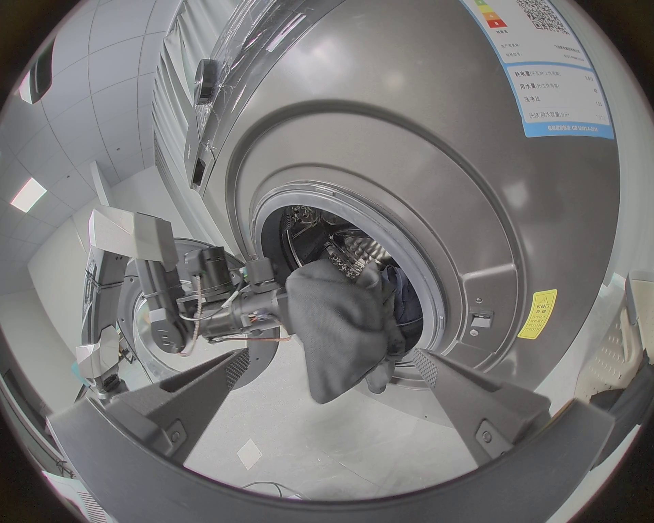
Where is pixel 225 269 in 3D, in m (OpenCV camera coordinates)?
(-0.133, 0.011, 0.211)

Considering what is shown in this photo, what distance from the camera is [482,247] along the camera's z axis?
3.69 inches

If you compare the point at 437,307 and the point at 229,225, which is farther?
the point at 229,225

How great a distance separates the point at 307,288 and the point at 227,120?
214 mm

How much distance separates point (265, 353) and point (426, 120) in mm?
514

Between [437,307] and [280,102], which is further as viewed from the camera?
[437,307]

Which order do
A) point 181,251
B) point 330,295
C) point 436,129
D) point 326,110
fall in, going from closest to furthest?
point 436,129, point 326,110, point 330,295, point 181,251

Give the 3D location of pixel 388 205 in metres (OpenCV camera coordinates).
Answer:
(0.046, -0.042, 0.125)

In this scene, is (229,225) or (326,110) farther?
(229,225)

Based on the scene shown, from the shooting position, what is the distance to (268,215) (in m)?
0.223

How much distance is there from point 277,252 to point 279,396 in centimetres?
62.1

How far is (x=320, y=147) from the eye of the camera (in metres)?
0.127

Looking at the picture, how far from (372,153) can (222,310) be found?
0.228 m

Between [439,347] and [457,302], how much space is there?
7.5 cm

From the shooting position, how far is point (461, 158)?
7.3 centimetres

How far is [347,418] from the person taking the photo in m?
0.438

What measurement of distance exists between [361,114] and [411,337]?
11.31 inches

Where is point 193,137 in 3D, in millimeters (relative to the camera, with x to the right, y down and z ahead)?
(-226, -208, 214)

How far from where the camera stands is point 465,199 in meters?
0.085

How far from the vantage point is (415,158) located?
0.298ft

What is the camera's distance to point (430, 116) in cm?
6.9

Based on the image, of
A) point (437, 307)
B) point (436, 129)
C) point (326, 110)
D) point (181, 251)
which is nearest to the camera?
point (436, 129)

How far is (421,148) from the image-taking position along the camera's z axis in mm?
84
